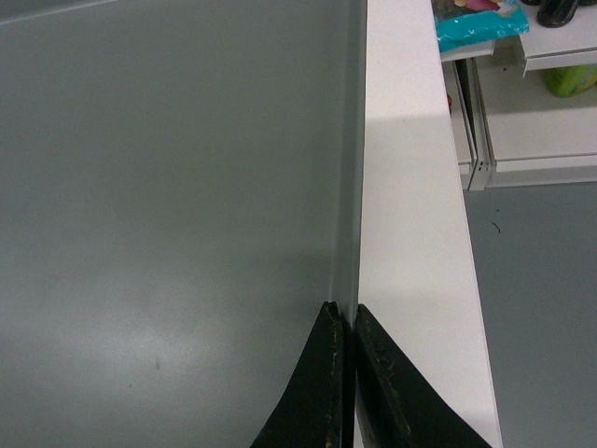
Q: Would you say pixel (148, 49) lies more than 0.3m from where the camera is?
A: no
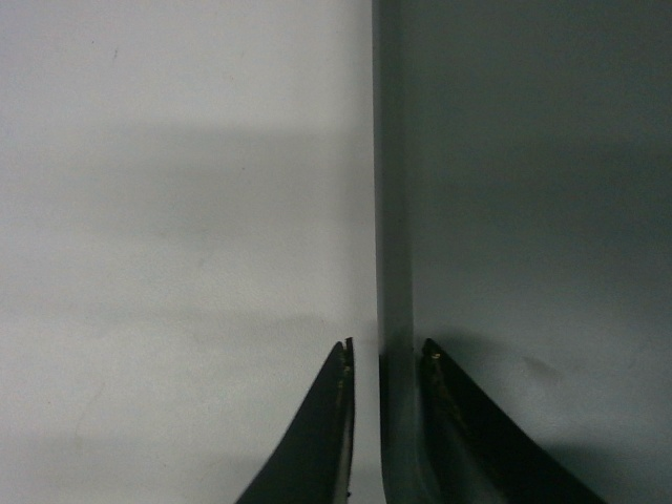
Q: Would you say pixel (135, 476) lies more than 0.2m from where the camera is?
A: no
